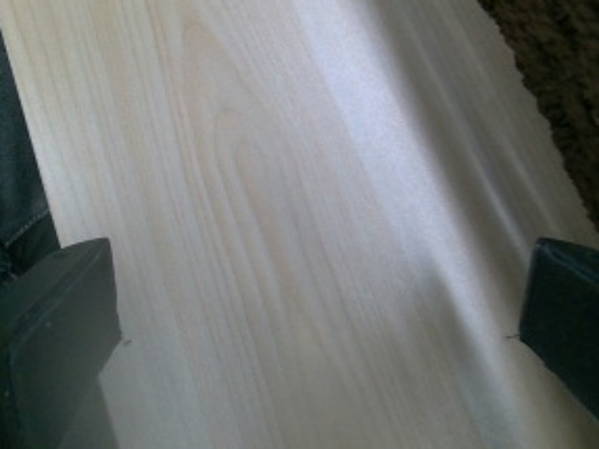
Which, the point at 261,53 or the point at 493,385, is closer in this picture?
the point at 493,385

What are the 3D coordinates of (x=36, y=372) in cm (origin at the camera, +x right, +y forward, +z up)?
(-3.8, 6.3, -2.1)

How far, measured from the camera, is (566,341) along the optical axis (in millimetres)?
83

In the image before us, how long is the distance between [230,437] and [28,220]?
23.1 centimetres

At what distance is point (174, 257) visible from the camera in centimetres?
15.1

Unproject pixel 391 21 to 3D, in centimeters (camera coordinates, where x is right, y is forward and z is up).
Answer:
(3.1, 15.6, 6.9)

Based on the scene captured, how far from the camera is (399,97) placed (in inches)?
5.96

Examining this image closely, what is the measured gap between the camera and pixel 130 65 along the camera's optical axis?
164mm

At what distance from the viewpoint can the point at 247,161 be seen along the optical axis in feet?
0.51

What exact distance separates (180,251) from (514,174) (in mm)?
110

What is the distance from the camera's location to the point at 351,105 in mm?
153

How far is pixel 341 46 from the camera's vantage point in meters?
0.16

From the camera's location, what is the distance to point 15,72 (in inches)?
6.63

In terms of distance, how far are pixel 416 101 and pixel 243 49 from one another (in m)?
0.06

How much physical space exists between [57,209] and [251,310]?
0.259 feet

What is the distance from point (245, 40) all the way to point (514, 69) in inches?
3.56

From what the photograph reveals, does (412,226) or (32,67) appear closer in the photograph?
(412,226)

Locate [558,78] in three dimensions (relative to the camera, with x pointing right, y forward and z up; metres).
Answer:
(0.072, 0.130, 0.041)

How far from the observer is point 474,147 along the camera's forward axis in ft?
0.48
